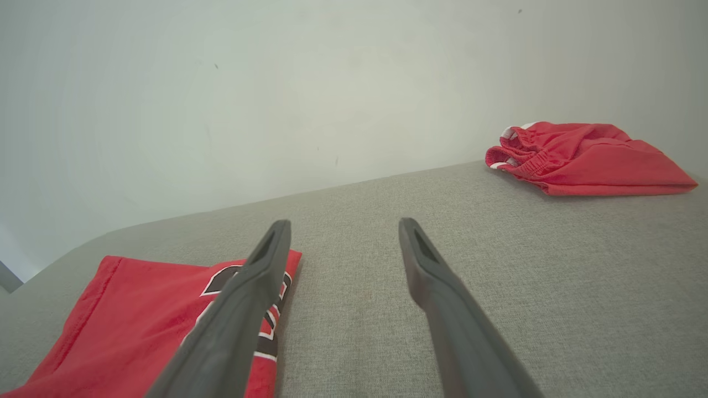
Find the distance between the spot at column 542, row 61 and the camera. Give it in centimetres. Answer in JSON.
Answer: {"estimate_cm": 48.9}
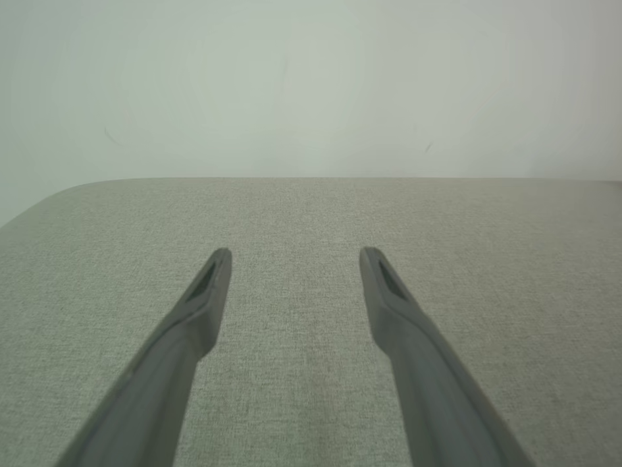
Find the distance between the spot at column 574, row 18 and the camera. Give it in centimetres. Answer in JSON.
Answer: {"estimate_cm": 53.7}
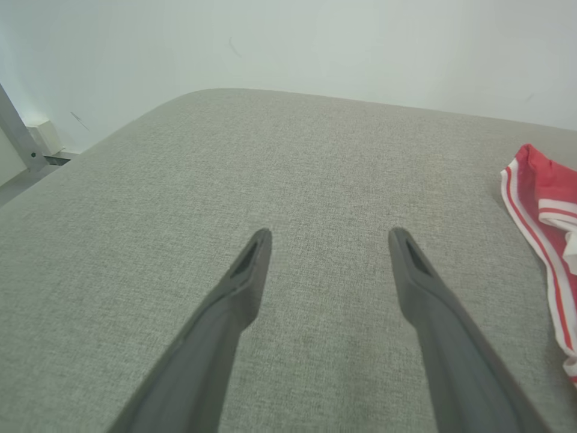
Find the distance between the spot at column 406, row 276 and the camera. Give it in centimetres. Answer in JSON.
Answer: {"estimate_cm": 8.3}
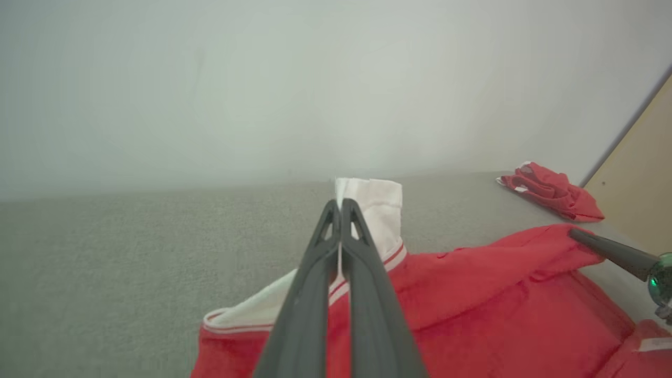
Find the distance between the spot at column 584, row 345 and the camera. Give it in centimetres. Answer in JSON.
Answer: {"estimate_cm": 24.5}
